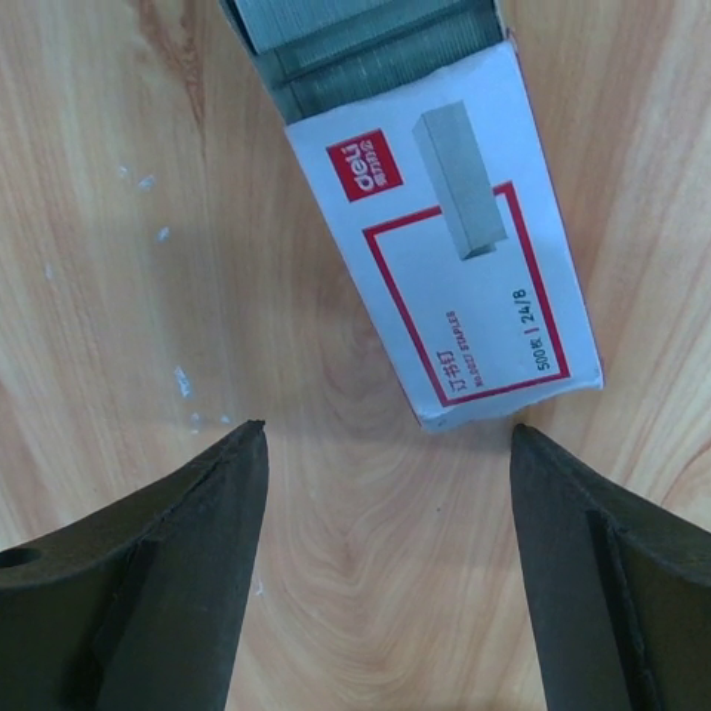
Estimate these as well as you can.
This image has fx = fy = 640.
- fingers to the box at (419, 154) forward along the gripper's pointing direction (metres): 0.010
